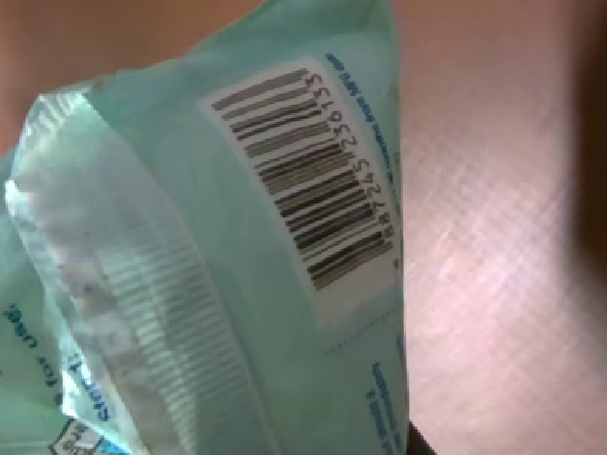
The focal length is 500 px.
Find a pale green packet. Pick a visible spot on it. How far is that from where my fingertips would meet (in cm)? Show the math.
Where the fingertips would meet: at (285, 445), depth ≈ 9.5 cm
Pale green packet: at (203, 194), depth ≈ 6.1 cm
Ahead = object depth - fingertip depth = 6.1 - 9.5 = -3.4 cm
Right of the fingertips ≈ -1.0 cm
Down from the fingertips ≈ -4.3 cm
Straight-line distance = √(ahead² + right² + down²) = √((-3.4)² + (-1.0)² + (-4.3)²) = 5.6 cm
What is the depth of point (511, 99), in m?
0.119
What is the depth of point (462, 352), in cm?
15.0
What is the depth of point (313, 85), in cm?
6.8
